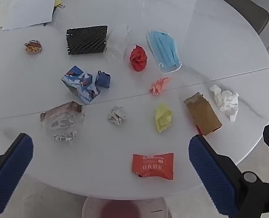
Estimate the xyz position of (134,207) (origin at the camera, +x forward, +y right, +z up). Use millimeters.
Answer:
(738, 11, -413)

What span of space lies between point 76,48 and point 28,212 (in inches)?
38.35

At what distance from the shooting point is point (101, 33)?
0.530 meters

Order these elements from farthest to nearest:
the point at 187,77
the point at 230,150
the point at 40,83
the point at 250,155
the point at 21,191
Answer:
the point at 250,155 → the point at 21,191 → the point at 187,77 → the point at 40,83 → the point at 230,150

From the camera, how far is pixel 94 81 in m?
0.473

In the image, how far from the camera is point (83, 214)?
490mm

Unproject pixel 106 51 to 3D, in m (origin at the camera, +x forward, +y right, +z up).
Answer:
(0.529, -0.079, 0.162)

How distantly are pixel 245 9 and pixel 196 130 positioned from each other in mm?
812

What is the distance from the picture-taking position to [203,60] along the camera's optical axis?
0.567 m

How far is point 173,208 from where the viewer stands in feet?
3.315

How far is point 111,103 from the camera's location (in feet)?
1.465

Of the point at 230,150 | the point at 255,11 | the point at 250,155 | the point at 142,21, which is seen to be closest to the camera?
the point at 230,150

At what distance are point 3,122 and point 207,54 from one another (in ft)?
2.055

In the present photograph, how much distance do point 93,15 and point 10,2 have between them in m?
0.394

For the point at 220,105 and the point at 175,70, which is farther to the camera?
the point at 175,70

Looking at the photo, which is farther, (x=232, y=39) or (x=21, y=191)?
(x=21, y=191)

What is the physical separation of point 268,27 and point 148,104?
2.152 meters

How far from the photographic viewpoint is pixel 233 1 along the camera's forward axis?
856 millimetres

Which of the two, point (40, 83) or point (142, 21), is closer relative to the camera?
point (40, 83)

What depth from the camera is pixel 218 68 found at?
21.91 inches

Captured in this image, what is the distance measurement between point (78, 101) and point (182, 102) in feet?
0.824

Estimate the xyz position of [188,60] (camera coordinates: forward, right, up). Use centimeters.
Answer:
(55.9, 16.7, 14.4)

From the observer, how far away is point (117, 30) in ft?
1.713
